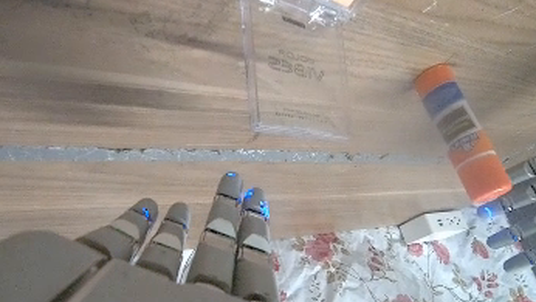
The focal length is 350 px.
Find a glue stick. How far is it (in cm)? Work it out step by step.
Location: (474, 160)
Edges: (429, 68), (494, 198)
Size in pixels = sqrt((494 - 429)^2 + (198 - 68)^2) = 145 px
Physical size: about 10.6 cm
Distance from the camera = focal length * physical size / size in pixels = 350 * 10.6 / 145 = 25.6 cm
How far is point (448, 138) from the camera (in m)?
0.266
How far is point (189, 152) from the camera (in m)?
0.301
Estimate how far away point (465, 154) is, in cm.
25.8
